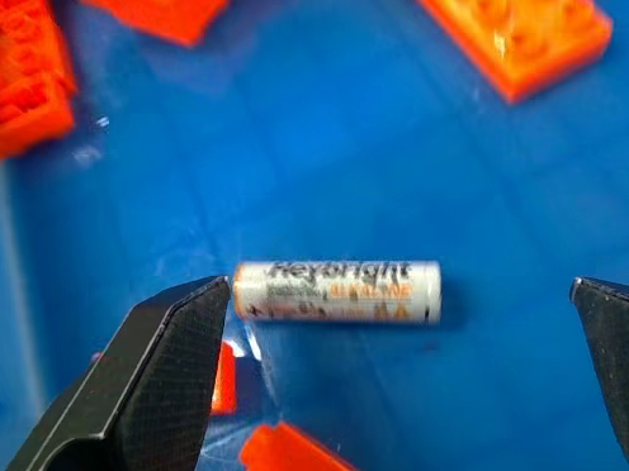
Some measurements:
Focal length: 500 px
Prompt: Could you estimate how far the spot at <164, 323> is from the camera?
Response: 2.9 inches

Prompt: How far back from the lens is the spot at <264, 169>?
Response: 5.7 inches

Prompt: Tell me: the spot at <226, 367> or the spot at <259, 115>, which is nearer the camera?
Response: the spot at <226, 367>

